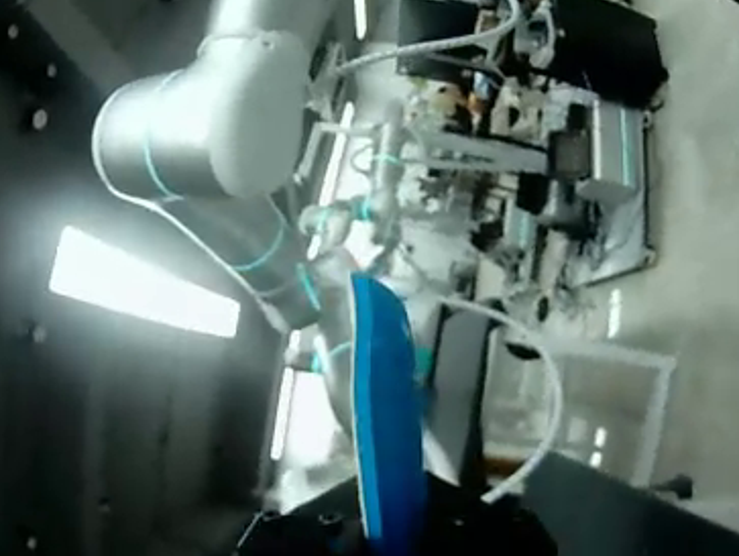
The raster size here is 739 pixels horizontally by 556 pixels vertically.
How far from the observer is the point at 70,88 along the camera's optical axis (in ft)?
5.990

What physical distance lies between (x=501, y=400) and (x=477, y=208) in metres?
2.917

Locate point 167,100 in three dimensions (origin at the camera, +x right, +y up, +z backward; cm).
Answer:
(-16.3, 14.6, -30.0)

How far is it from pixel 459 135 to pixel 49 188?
91.19 inches

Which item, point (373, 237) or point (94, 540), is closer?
point (373, 237)

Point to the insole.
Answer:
(385,497)

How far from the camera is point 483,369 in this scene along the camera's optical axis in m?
1.259

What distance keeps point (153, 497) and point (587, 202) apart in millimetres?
4394

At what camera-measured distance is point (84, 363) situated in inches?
101.53

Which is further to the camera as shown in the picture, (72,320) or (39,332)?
(72,320)

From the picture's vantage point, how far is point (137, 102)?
0.310 meters

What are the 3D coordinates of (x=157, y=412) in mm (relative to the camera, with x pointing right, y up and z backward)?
(-2003, -1203, -3544)

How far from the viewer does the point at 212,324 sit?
3354 millimetres

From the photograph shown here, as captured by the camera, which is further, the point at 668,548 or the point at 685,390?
the point at 685,390

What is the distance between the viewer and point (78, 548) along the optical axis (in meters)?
2.314

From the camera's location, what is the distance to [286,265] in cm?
56.7

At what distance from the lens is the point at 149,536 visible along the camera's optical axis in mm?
3356

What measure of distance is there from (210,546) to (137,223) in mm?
3933
